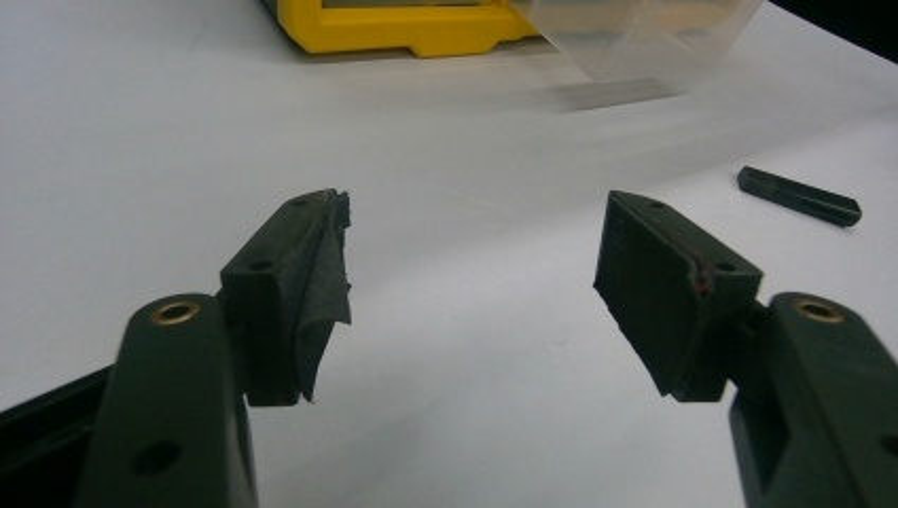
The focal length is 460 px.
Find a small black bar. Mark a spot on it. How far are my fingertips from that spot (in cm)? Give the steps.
Where the fingertips would meet: pixel (469, 234), depth ≈ 10.8 cm
Small black bar: pixel (810, 200), depth ≈ 24.4 cm
Ahead = object depth − fingertip depth = 24.4 − 10.8 = 13.6 cm
Right of the fingertips ≈ 18.8 cm
Down from the fingertips ≈ -2.4 cm
Straight-line distance = √(ahead² + right² + down²) = √(13.6² + 18.8² + (-2.4)²) = 23.3 cm
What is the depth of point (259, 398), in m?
0.08
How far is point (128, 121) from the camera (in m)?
0.19
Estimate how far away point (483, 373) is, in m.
0.15
